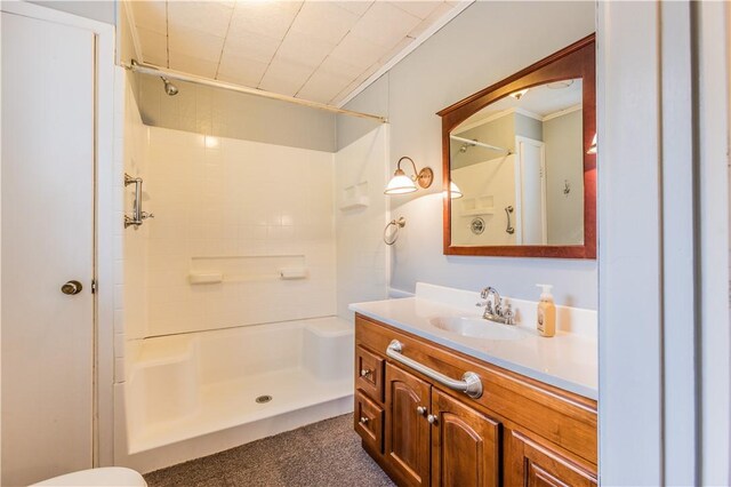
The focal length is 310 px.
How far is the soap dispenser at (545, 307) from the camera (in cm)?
116.6
